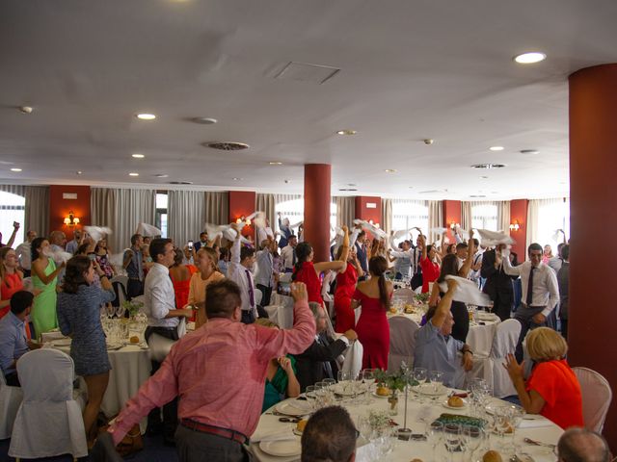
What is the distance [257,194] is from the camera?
1822 cm

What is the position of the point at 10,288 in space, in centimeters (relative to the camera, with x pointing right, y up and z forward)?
(-338, -65, 585)

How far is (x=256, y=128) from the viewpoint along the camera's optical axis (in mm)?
6949

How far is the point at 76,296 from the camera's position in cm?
404

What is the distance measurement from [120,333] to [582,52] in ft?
15.6

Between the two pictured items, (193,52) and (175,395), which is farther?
(193,52)

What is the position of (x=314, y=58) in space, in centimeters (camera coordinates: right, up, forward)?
(5, 135, 403)

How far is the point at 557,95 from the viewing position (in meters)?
5.06

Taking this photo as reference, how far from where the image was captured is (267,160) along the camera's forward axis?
1020 cm

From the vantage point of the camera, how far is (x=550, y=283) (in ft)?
21.3

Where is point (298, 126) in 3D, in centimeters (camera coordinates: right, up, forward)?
(-13, 137, 676)

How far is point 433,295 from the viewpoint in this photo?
17.6ft

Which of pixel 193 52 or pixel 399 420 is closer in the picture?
pixel 399 420

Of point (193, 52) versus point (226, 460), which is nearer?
point (226, 460)

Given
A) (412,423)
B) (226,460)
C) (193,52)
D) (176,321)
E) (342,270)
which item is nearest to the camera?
(226,460)

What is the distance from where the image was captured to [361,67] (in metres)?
4.25

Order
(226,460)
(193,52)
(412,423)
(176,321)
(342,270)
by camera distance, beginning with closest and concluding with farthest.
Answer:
(226,460) → (412,423) → (193,52) → (176,321) → (342,270)

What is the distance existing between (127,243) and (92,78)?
12.9 m

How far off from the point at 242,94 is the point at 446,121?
2649 mm

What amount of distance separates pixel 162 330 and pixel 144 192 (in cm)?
1318

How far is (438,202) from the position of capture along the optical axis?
21.8 m

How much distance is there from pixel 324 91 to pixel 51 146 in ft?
18.8

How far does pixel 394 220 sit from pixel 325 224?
35.9 ft
